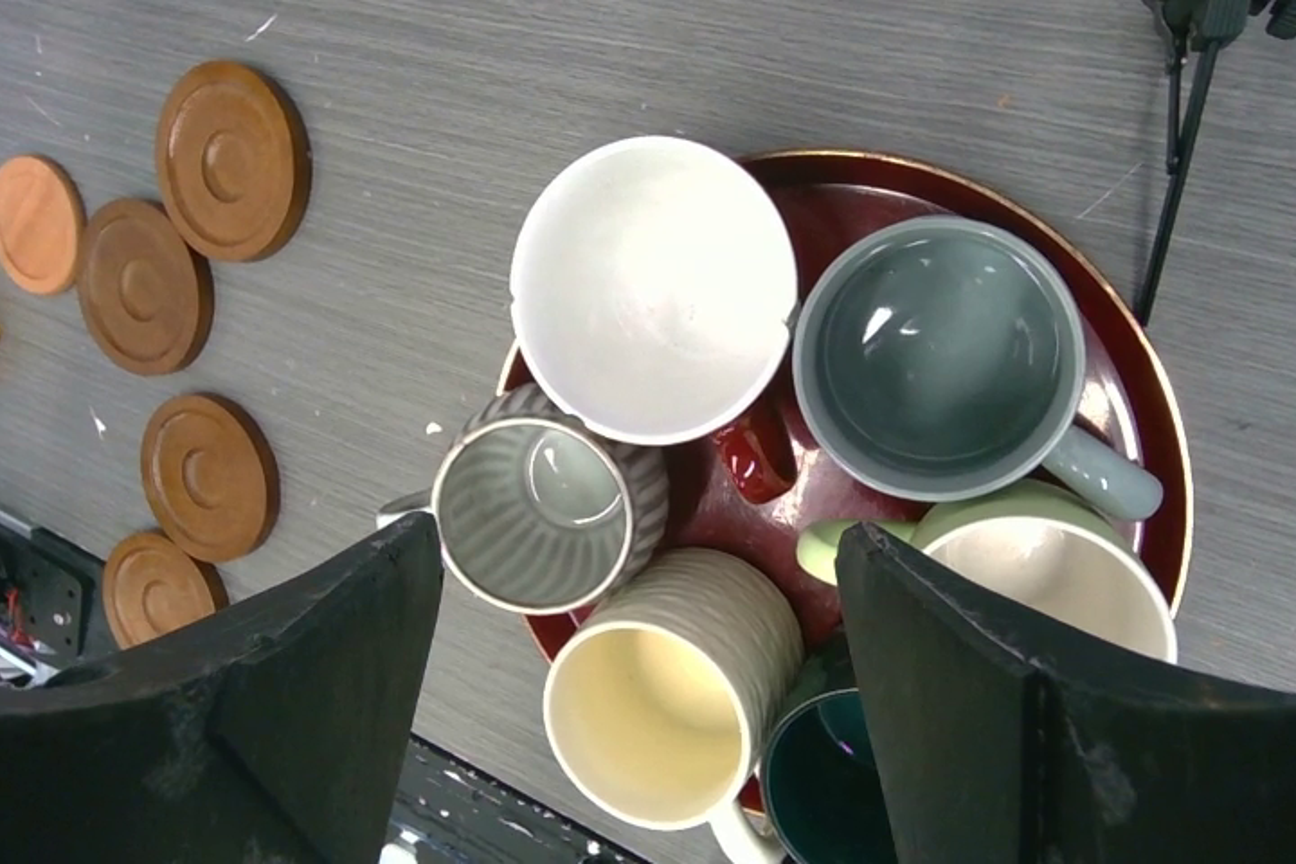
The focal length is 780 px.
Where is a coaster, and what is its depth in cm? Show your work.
Pixel: (231, 143)
Endpoints: (233, 62), (233, 260)
Apparent size = 260 - 62 = 198 px
True size ≈ 10.8 cm
Depth = focal length × true size / apparent size = 780 × 10.8 / 198 = 42.5 cm
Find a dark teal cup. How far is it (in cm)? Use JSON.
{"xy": [823, 800], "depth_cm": 32.5}
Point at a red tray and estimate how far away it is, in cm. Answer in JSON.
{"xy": [845, 193], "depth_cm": 32.6}
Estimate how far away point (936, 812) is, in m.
0.100
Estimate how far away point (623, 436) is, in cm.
29.5
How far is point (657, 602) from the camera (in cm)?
31.9
